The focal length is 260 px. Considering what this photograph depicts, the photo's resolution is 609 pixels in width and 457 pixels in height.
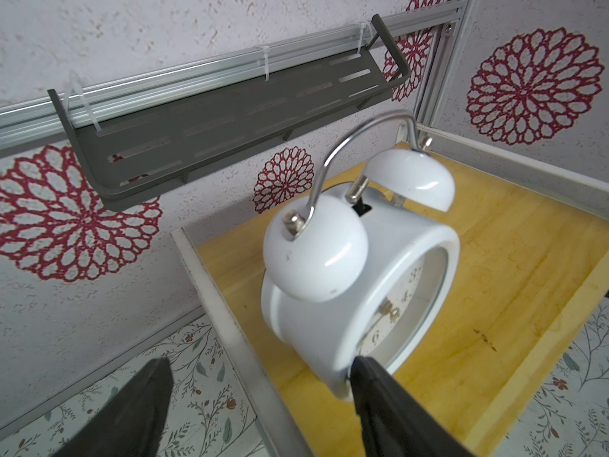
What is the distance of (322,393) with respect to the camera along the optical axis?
0.449 ft

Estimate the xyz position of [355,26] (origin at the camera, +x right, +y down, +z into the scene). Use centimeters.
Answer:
(8.1, -31.3, 43.5)

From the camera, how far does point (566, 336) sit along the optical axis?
16.9 cm

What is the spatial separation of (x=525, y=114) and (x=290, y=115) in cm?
59.3

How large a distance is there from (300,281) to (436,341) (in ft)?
0.394

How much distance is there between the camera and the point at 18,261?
293 millimetres

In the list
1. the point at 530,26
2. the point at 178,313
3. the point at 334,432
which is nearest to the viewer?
the point at 334,432

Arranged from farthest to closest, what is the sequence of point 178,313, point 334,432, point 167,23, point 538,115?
point 538,115 > point 178,313 > point 167,23 > point 334,432

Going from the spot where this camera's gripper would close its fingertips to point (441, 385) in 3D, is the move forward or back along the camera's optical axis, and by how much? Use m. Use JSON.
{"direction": "forward", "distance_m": 0.050}

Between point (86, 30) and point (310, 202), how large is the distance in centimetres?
32.6

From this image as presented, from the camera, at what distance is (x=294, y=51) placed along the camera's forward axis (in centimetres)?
35.6

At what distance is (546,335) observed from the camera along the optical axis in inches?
6.62

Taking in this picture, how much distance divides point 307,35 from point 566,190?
344mm

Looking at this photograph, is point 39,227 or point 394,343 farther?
point 39,227

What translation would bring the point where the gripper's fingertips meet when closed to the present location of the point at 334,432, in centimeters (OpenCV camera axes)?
(2.8, 4.2, 3.2)

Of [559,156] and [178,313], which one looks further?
[559,156]

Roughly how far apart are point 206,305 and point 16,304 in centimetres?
40.1

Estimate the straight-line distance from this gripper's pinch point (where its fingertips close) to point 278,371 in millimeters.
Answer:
52

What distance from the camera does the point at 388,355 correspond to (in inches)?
5.49

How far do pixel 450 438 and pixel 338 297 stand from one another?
0.040 m

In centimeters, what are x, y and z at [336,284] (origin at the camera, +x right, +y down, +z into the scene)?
(0.9, 1.6, 8.2)

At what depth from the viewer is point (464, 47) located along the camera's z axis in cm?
66.2

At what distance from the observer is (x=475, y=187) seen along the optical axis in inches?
10.48

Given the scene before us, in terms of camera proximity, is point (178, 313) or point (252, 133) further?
point (178, 313)

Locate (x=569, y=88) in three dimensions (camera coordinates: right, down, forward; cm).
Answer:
(50.8, -25.5, 57.9)

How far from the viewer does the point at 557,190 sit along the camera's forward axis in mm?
249

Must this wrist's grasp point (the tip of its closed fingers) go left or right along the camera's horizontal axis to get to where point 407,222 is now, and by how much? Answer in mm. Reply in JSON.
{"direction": "right", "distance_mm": 51}
